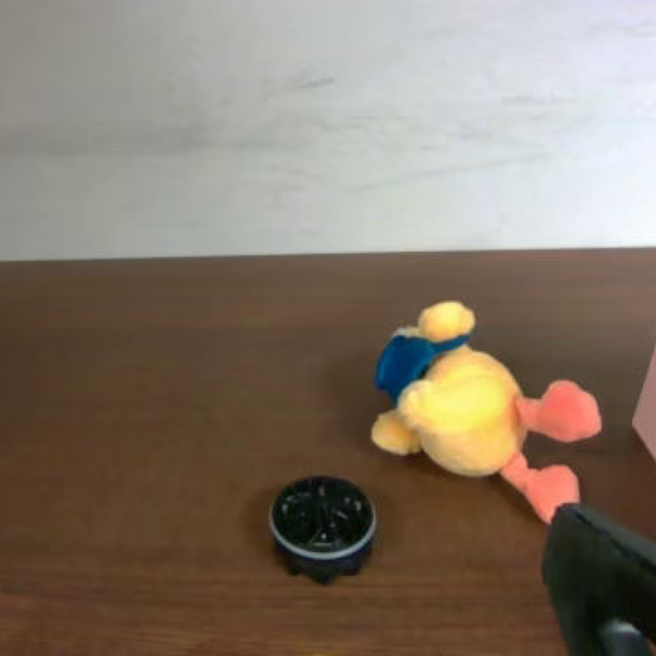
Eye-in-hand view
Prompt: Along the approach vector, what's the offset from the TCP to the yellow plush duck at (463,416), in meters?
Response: 0.183

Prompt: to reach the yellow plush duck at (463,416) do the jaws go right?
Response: Yes

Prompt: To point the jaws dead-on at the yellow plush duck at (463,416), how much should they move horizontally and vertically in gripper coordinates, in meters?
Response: right 0.100; down 0.102

